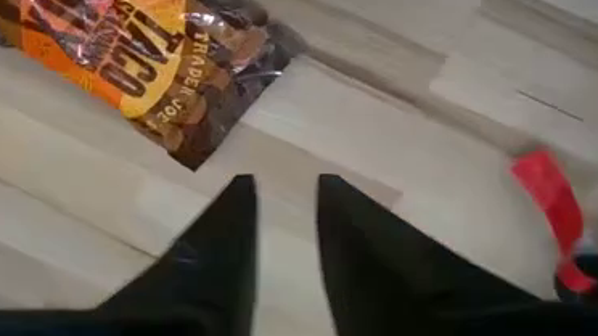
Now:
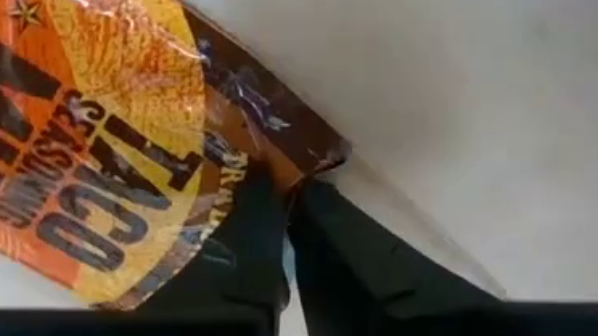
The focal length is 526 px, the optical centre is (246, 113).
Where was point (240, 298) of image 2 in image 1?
on the gripper
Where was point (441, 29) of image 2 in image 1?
out of view
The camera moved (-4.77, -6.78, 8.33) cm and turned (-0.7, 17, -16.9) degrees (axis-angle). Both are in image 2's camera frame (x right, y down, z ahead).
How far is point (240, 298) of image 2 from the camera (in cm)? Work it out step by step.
Same point in image 1: it moves with the camera, so can't triangulate
Depth by eye ~ 6.0 cm
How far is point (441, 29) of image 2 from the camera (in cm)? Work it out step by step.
Same point in image 1: out of view, so can't triangulate
Depth by eye ~ 8.0 cm
